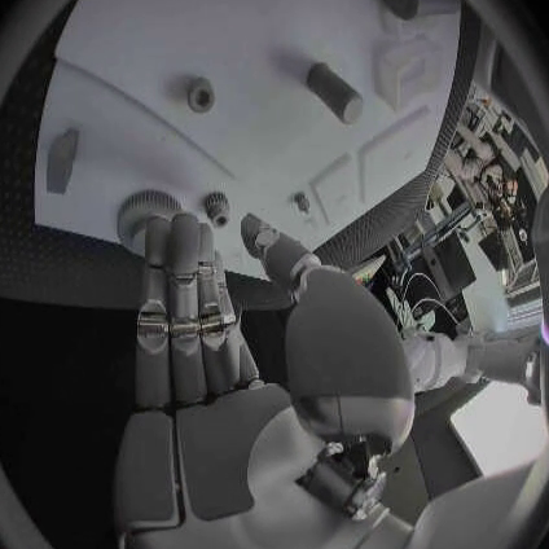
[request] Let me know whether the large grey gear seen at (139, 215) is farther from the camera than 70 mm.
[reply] Yes
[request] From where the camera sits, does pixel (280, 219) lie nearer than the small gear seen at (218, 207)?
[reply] No
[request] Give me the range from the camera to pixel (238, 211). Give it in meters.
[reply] About 0.176 m
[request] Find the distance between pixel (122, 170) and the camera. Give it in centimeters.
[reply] About 8.3 cm
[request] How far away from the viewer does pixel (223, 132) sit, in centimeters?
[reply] About 9.4 cm
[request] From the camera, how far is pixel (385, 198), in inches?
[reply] About 11.5 in
